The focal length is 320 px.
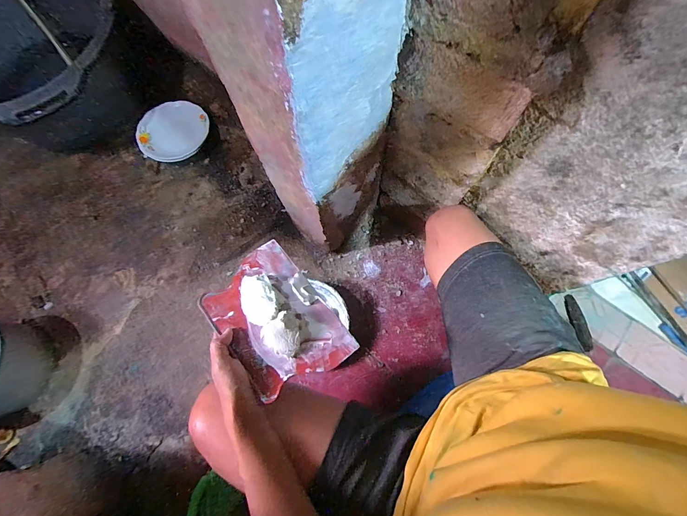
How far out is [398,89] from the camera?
0.453 m

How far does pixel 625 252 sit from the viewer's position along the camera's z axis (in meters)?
0.483

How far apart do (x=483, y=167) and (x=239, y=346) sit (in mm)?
447

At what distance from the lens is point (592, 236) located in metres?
0.502

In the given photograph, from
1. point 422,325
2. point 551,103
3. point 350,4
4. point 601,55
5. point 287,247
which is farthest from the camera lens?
point 287,247

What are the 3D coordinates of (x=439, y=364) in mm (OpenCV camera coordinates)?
(223, 247, 724)

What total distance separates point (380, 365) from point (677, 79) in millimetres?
642

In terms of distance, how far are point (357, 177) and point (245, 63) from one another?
0.308 metres

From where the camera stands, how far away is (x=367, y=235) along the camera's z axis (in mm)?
829

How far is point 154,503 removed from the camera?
65.7cm

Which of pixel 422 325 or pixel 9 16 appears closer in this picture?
pixel 422 325

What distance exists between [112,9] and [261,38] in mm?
1055

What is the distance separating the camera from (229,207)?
91.2cm

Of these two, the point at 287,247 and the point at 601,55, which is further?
the point at 287,247

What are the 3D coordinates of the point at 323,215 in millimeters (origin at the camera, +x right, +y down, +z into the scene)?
(-38, -79, 594)

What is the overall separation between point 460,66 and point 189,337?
2.511 feet

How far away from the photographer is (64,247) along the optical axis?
0.895 m

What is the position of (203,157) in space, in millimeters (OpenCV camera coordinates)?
(-419, -302, 965)

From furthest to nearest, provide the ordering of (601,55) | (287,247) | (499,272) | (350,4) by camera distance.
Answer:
(287,247) > (499,272) > (601,55) > (350,4)

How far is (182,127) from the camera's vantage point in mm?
973

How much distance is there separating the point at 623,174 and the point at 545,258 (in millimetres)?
255

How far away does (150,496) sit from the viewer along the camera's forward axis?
66.2 cm

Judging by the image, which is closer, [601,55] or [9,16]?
[601,55]
